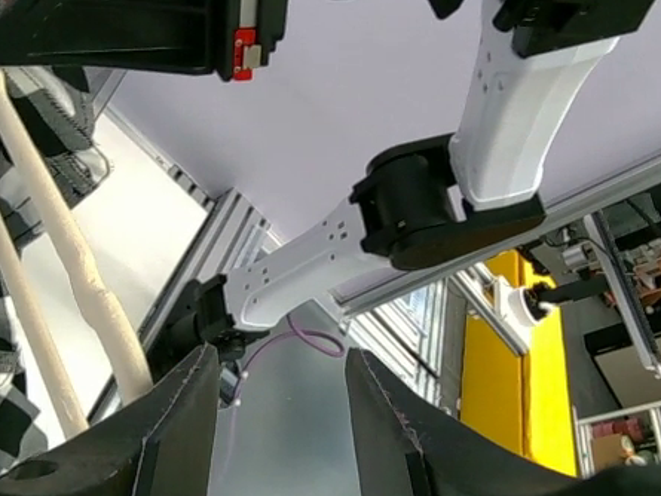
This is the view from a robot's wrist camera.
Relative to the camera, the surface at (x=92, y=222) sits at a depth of 27.6 in.
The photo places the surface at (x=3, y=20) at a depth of 7.7 in.
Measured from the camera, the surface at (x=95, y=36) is 8.2 in away.
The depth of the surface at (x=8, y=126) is 7.8 in.
